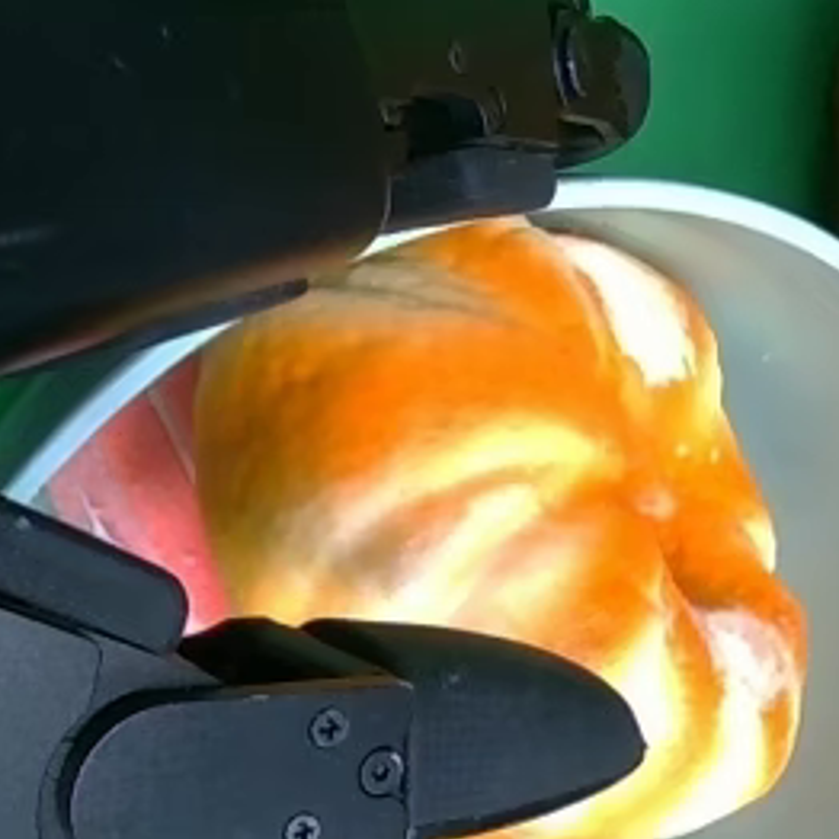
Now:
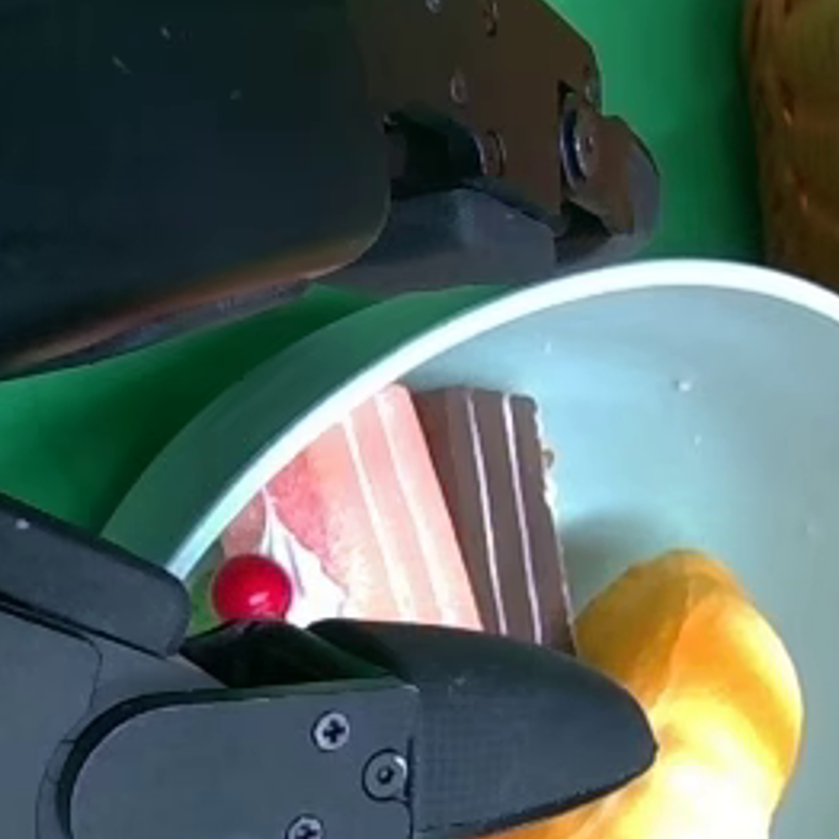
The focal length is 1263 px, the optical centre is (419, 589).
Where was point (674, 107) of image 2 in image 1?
[756, 150]
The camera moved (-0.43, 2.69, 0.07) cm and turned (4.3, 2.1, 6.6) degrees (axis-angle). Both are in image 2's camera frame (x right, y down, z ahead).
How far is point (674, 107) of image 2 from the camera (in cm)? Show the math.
Same point in image 1: (756, 150)
Lens distortion: small
With the camera's turn undone = (756, 150) rotated by (-4.3, -2.1, -6.6) degrees = (654, 225)
Disparity in y = 225 - 107 = 118 px
Pixels from centre = 225 - 589 = -364 px
Depth = (focal length * move down - pixels from centre * move ahead) / disparity = (1263 * 2.69 - (-364) * 0.07) / 118 = (3397.47 - (-25.48)) / 118 = 3422.95 / 118 = 29.0 cm
